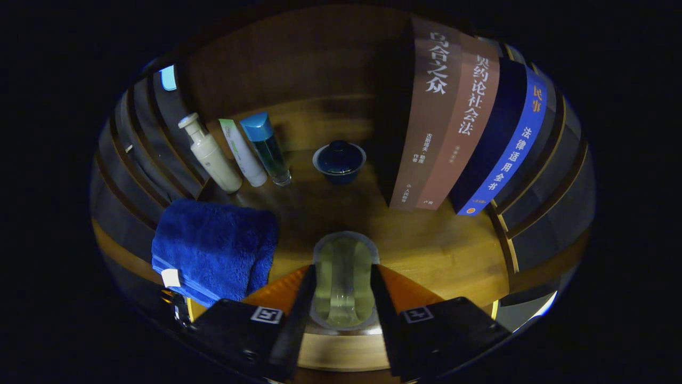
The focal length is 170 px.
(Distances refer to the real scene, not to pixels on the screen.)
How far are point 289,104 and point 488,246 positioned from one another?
0.40 meters

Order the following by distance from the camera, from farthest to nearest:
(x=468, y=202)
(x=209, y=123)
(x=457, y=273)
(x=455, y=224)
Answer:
(x=209, y=123)
(x=455, y=224)
(x=468, y=202)
(x=457, y=273)

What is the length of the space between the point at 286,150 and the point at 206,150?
6.57 inches

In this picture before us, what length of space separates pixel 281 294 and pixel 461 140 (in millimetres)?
202

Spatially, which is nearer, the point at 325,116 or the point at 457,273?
the point at 457,273

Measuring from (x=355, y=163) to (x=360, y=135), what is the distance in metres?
0.10

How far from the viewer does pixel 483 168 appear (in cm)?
15.1

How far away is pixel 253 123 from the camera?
167mm

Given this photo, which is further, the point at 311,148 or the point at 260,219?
the point at 311,148

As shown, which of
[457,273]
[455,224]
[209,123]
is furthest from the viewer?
[209,123]

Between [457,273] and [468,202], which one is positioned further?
[468,202]

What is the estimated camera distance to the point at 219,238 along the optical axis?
0.15 m

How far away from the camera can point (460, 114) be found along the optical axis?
0.10 metres

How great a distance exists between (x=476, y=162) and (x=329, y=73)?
0.25m

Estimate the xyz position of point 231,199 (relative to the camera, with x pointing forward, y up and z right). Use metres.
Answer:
(0.268, 0.000, -0.205)

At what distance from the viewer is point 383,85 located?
210 millimetres

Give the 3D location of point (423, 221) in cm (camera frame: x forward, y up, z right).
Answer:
(22.4, -3.5, 10.8)

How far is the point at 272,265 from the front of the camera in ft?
0.63

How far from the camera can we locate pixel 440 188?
0.624 ft

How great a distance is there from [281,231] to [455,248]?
0.24 m

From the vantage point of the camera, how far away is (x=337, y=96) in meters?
0.23

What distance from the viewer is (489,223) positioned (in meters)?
0.21

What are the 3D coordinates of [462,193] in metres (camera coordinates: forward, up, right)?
(0.204, 0.008, 0.163)
